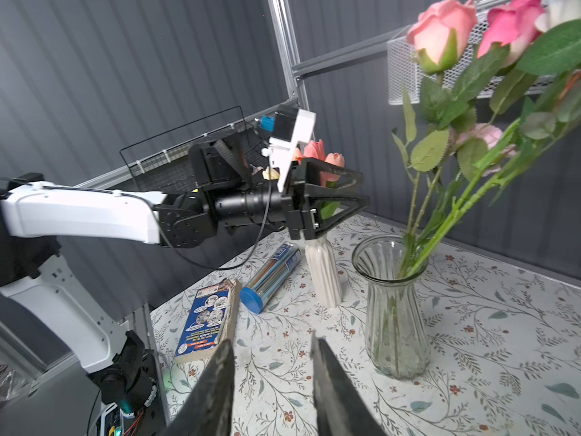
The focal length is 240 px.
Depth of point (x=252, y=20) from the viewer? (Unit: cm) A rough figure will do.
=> About 71 cm
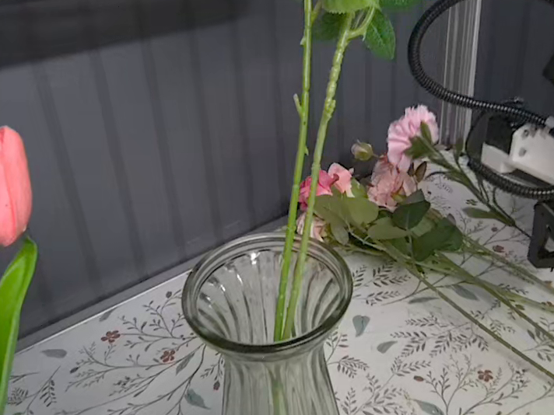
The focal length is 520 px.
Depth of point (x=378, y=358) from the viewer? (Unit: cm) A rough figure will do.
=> About 54 cm
